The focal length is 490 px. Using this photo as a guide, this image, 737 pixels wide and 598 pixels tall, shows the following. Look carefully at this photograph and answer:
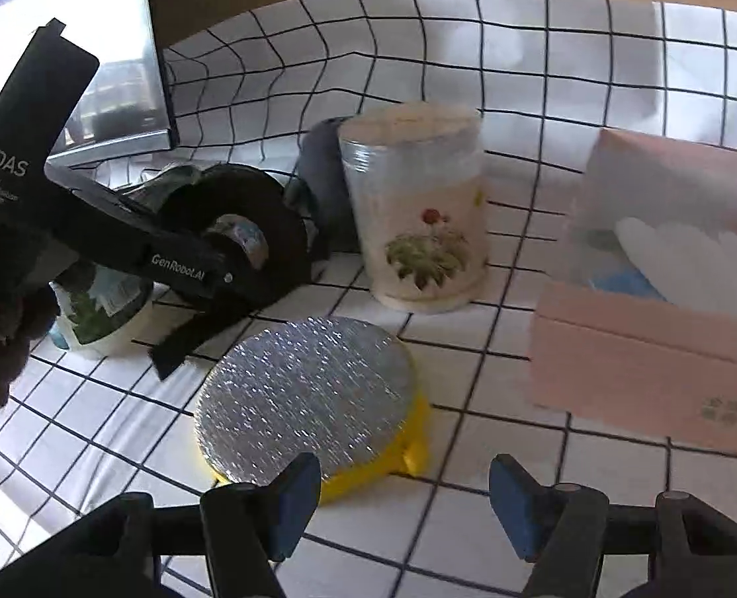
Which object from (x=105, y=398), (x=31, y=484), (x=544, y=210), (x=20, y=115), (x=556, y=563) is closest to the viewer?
(x=556, y=563)

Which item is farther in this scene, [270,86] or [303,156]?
[270,86]

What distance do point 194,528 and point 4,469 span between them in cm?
25.1

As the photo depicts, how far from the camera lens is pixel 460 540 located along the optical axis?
0.546 ft

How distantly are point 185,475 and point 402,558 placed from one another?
4.36 inches

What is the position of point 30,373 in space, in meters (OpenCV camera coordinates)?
(-0.251, 0.048, 0.302)

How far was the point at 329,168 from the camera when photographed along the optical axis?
0.29 metres

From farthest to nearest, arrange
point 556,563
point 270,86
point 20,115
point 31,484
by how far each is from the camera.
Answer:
1. point 270,86
2. point 31,484
3. point 20,115
4. point 556,563

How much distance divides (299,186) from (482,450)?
196mm

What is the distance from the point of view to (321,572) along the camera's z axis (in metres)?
0.17

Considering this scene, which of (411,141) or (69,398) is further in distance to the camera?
(69,398)

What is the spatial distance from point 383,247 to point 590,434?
0.14m

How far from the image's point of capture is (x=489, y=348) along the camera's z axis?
0.24 metres

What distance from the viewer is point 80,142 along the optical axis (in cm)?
37.5

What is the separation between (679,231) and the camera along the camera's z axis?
0.870 ft

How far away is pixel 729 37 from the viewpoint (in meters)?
0.24

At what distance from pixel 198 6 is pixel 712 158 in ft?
1.46

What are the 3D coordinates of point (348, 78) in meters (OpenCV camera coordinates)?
(-0.019, -0.181, 0.379)

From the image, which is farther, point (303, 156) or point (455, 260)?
point (303, 156)

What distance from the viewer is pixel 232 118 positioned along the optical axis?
16.94 inches

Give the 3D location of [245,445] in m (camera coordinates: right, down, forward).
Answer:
(-0.052, 0.060, 0.197)

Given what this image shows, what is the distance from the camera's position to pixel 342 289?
306mm

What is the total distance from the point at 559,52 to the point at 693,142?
11.0 centimetres
